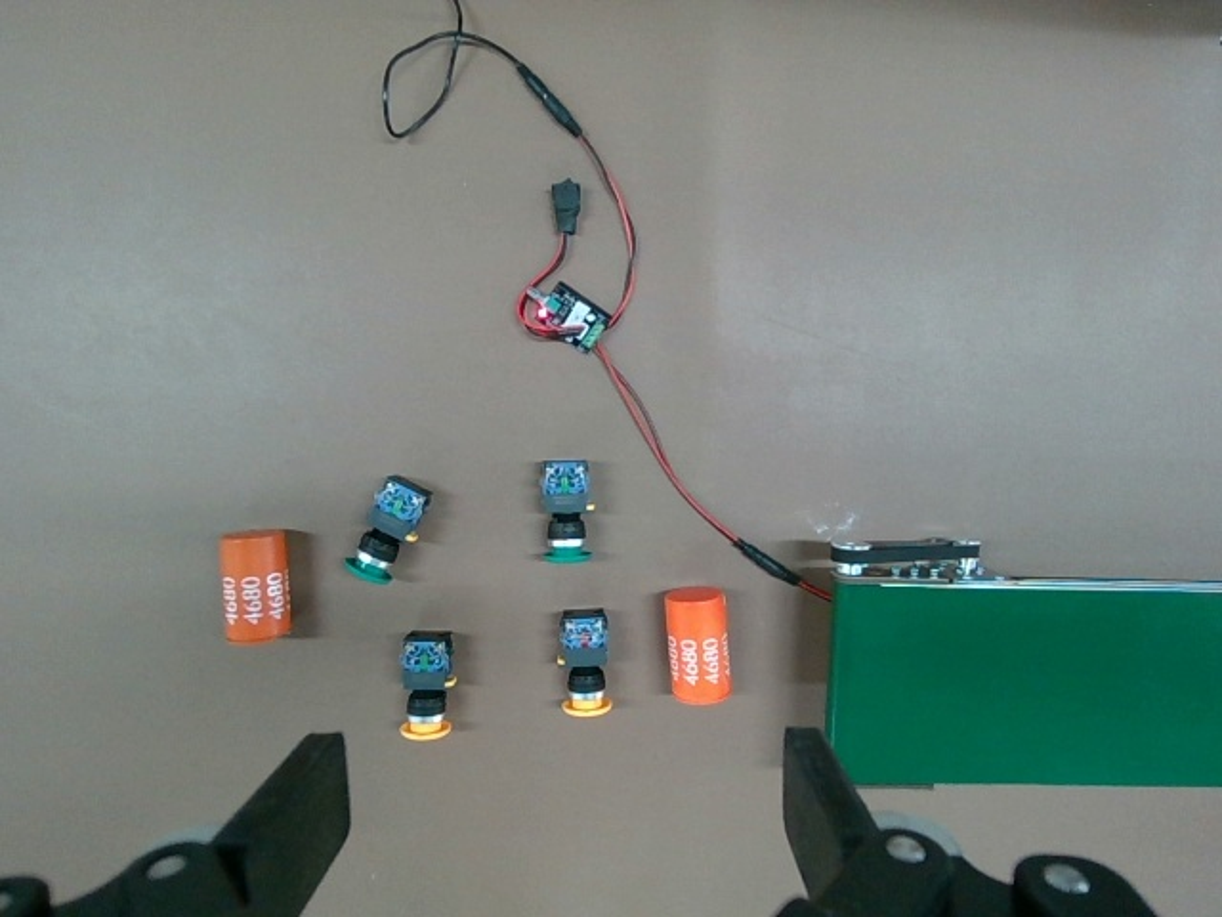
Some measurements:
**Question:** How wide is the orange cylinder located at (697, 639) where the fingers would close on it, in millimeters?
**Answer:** About 43 millimeters

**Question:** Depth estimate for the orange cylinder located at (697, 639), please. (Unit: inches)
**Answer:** About 21.8 inches

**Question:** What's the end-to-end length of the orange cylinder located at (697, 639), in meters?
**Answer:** About 0.087 meters

